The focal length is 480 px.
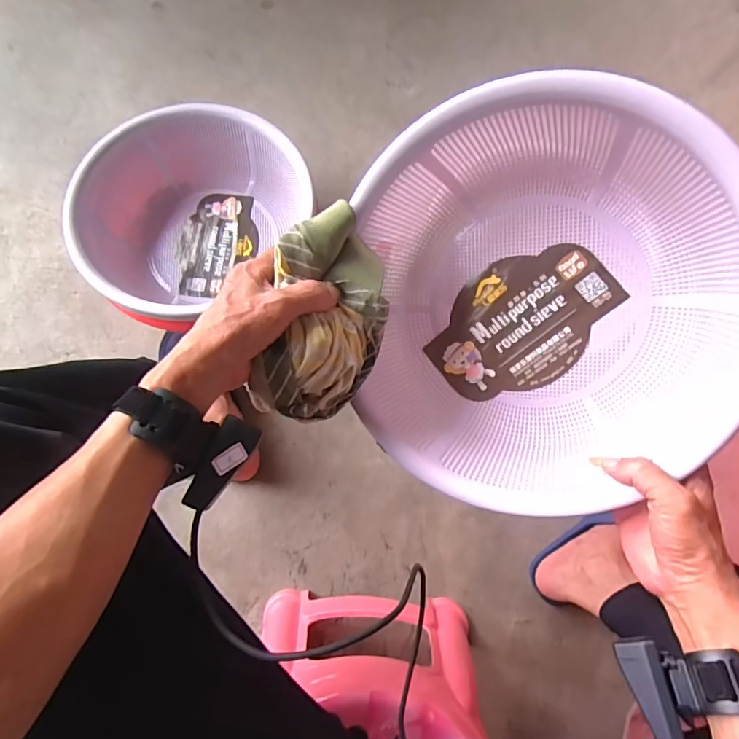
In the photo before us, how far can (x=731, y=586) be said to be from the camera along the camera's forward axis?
0.325m

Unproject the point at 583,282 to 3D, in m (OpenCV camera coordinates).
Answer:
(0.207, -0.084, 0.463)

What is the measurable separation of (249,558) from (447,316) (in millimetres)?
470

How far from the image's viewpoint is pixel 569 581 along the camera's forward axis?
64.0 centimetres

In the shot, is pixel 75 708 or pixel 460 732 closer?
pixel 75 708

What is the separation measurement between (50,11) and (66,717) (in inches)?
45.55

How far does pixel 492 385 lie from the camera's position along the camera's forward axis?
0.519 meters

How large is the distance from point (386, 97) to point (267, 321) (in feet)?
2.351

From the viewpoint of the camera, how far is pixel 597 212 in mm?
453

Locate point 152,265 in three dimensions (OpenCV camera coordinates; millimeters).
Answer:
(-348, -167, 768)

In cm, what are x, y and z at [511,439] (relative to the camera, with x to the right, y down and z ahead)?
(14.7, 7.2, 49.5)

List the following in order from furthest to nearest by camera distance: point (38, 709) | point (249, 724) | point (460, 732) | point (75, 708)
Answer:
point (460, 732) > point (249, 724) > point (75, 708) > point (38, 709)

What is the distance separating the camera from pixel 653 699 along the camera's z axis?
13.41 inches

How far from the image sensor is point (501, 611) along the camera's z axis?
0.713m

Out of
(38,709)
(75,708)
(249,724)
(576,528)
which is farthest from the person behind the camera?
(576,528)

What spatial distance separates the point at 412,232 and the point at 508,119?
0.449ft

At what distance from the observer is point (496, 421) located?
513 millimetres

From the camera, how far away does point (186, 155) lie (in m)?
0.793

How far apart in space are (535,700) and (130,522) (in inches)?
26.59

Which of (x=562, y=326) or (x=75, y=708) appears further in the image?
(x=562, y=326)

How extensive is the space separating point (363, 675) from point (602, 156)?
1.945 ft

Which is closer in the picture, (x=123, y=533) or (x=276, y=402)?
(x=123, y=533)

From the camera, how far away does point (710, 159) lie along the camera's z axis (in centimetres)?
32.3
